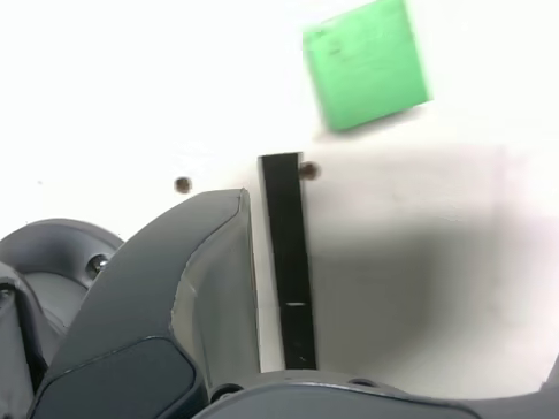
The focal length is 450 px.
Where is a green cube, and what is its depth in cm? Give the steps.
Location: (366, 61)
Endpoints: (349, 11), (382, 118)
Span in pixels = sqrt((382 - 349)^2 + (118 - 11)^2) = 112 px
Real span ≈ 4.0 cm
Distance = focal length * real span / span in pixels = 450 * 4.0 / 112 = 16.1 cm
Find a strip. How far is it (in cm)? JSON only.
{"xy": [288, 261], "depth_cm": 23.6}
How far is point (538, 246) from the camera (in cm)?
21.9
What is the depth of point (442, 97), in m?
0.202
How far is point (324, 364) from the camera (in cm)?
25.4
